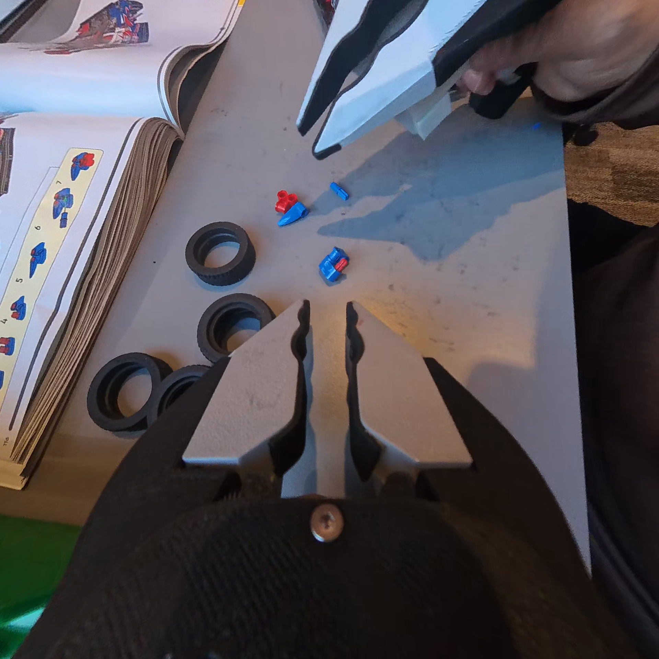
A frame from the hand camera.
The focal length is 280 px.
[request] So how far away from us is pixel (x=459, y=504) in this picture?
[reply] 56 millimetres
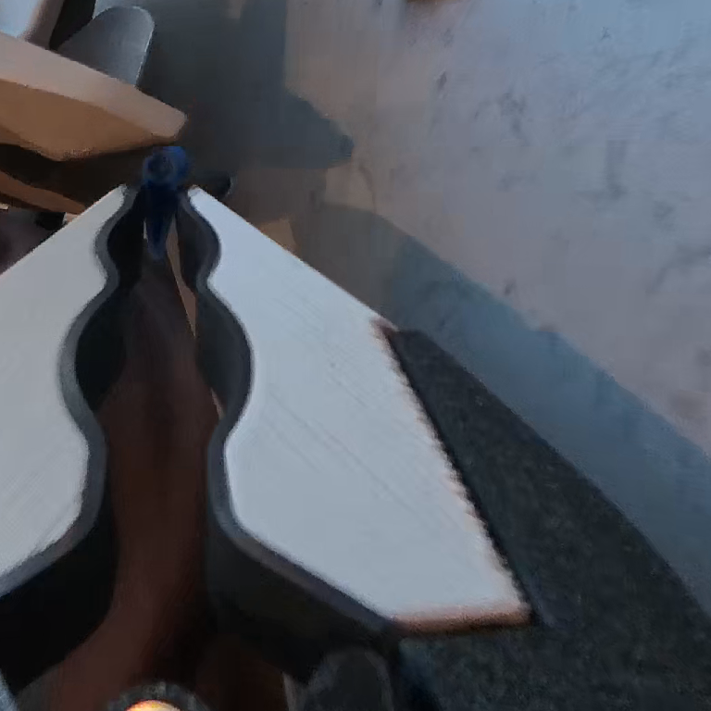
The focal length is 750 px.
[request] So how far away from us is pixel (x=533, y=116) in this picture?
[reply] 131 millimetres
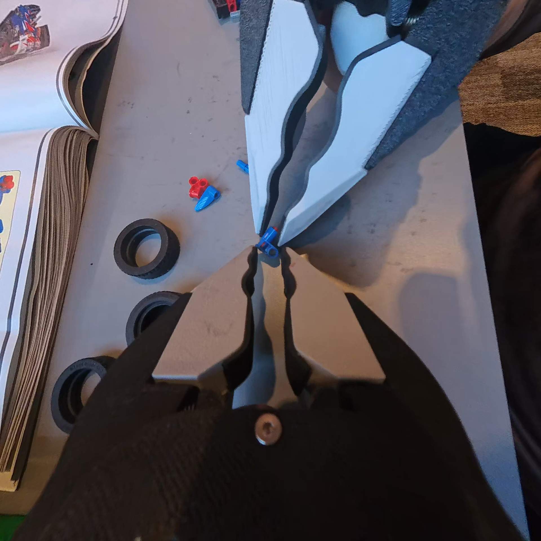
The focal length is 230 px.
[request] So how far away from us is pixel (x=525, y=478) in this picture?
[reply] 148 millimetres
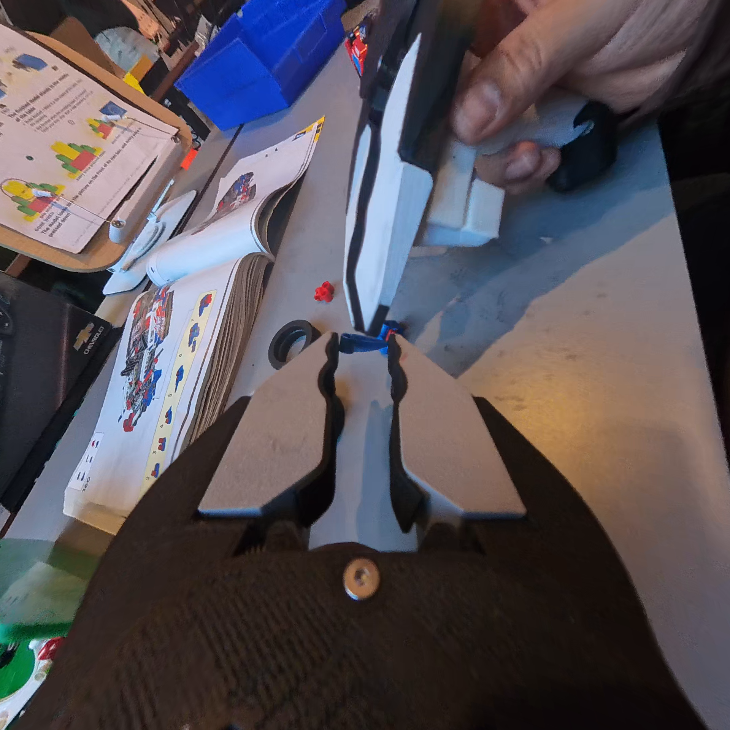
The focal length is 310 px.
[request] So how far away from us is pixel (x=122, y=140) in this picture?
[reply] 459 millimetres
